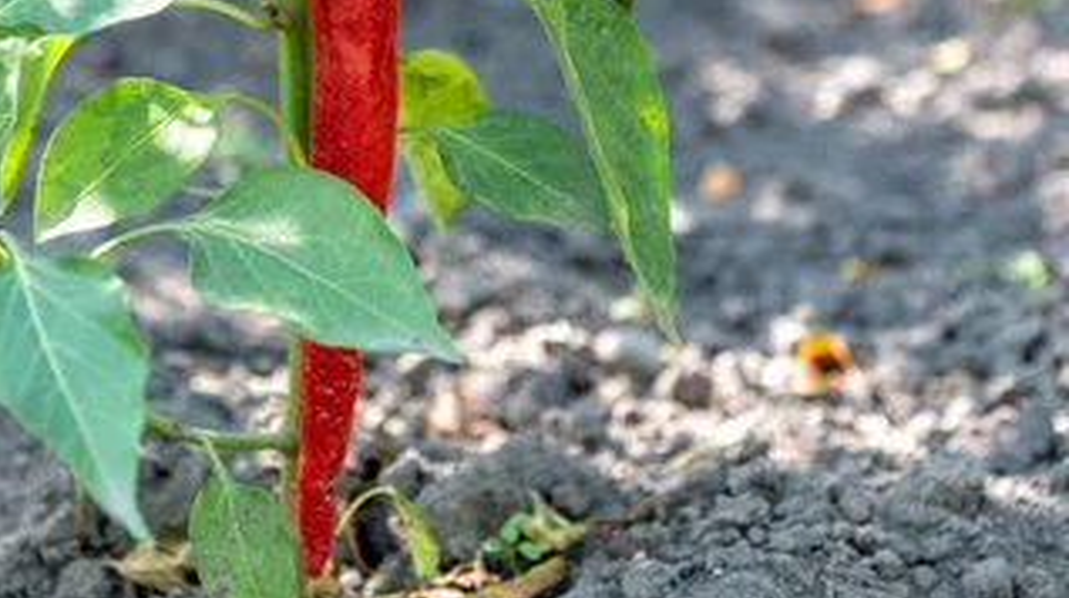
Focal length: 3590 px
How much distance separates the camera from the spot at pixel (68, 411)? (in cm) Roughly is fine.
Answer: Depth: 64cm.
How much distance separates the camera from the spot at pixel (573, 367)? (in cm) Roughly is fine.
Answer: Depth: 97cm.
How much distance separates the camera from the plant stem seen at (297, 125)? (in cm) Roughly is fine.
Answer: Depth: 81cm.
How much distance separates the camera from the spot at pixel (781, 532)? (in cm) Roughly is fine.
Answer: Depth: 85cm.
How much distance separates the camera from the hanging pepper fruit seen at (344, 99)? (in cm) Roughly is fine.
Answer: Depth: 77cm.
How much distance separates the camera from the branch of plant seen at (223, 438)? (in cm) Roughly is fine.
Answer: Depth: 79cm.
